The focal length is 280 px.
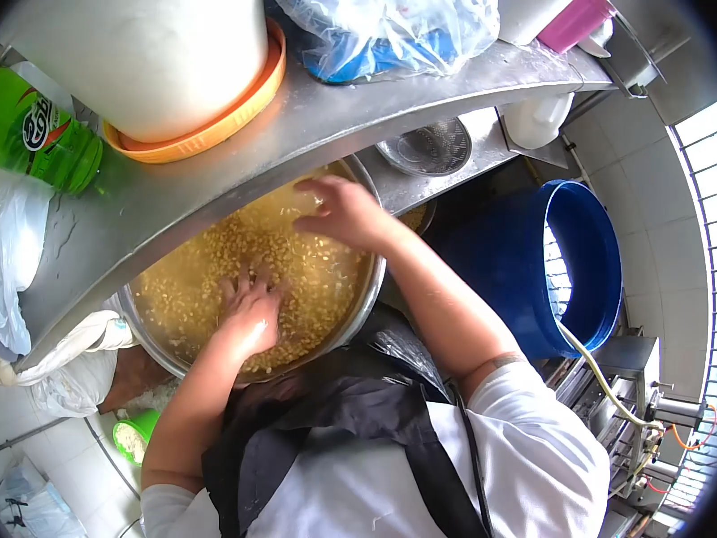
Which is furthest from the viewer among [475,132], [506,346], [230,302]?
[475,132]

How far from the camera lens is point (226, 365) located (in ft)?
1.089

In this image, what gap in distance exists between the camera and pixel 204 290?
1.380 feet

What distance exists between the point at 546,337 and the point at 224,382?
71.0cm

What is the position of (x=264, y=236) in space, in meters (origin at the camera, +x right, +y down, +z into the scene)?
(-0.156, -0.056, 0.441)

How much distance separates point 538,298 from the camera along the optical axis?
54.8cm

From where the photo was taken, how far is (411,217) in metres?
1.186

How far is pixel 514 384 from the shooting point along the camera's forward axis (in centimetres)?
23.6

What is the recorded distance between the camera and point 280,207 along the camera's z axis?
0.454 m

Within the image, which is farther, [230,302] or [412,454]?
[230,302]

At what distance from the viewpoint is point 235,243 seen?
436 mm

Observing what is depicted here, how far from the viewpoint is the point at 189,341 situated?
410mm

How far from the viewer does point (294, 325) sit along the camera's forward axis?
438 millimetres

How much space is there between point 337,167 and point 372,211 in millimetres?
183

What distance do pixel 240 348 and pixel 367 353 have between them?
0.672 ft

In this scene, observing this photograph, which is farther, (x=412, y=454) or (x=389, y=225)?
(x=389, y=225)

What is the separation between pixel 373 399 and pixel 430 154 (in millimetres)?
623

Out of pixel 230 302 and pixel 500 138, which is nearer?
pixel 230 302

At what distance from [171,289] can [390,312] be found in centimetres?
47.0

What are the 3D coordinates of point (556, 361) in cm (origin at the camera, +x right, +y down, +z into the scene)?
(72.2, 32.7, 76.5)

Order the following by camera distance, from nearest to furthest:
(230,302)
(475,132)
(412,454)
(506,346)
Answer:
1. (412,454)
2. (506,346)
3. (230,302)
4. (475,132)

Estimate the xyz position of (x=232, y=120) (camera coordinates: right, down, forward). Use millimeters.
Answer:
(-70, -85, 128)

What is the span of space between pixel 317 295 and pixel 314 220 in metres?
0.157
